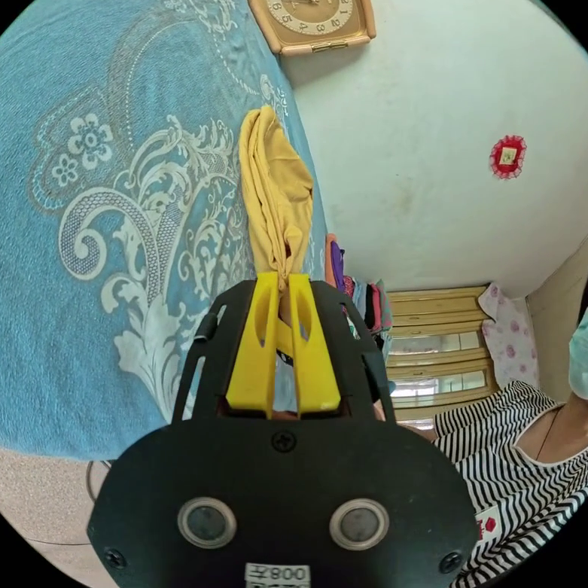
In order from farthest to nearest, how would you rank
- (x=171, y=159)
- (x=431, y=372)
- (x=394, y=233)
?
1. (x=431, y=372)
2. (x=394, y=233)
3. (x=171, y=159)

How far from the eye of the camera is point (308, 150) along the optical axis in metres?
0.844

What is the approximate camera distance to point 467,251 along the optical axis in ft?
4.819

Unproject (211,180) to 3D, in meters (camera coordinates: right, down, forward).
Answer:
(-0.104, -0.145, 0.232)

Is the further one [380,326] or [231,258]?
[380,326]

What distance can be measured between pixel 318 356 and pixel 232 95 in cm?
41.8

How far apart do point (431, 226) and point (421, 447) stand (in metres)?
1.655

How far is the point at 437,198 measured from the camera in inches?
41.80

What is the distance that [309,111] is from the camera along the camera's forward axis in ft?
2.354

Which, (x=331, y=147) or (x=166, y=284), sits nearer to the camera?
(x=166, y=284)

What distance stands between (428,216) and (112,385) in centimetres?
162.7

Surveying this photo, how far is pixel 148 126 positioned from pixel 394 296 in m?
2.453

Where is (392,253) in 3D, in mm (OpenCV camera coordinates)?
(825, -329, 1630)

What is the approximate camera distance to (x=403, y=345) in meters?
2.013

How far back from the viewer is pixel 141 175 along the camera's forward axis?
0.132 m

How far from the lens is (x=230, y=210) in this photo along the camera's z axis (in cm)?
27.4

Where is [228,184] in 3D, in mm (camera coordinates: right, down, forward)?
(-94, -157, 269)

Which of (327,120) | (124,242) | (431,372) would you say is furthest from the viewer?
(431,372)

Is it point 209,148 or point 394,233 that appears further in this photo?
point 394,233

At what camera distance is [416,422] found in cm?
165.4

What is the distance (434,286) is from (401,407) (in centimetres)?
133.9

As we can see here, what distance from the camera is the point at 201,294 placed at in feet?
0.714

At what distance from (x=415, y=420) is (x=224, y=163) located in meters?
2.386
